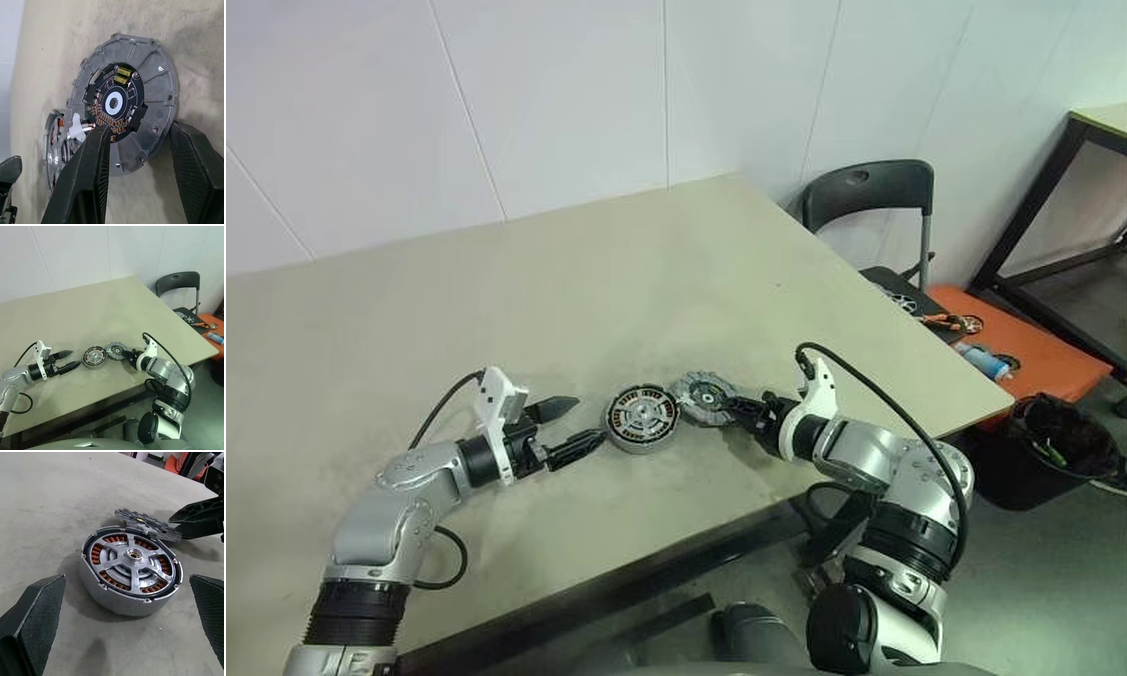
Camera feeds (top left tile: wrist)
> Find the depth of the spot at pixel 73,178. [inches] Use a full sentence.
The distance from the camera to the spot at pixel 73,178 is 2.5 in.
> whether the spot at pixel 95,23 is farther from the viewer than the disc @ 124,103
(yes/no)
Yes
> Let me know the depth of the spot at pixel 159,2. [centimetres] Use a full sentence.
The camera is separated from the spot at pixel 159,2 by 11.5 cm.
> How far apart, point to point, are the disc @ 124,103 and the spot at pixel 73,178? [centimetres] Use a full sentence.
The actual distance between the disc @ 124,103 and the spot at pixel 73,178 is close to 6.7 cm.
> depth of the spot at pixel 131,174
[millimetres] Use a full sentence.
Looking through the camera, the spot at pixel 131,174 is about 131 mm away.
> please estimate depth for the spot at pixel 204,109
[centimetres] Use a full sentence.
The spot at pixel 204,109 is at a depth of 9.1 cm.
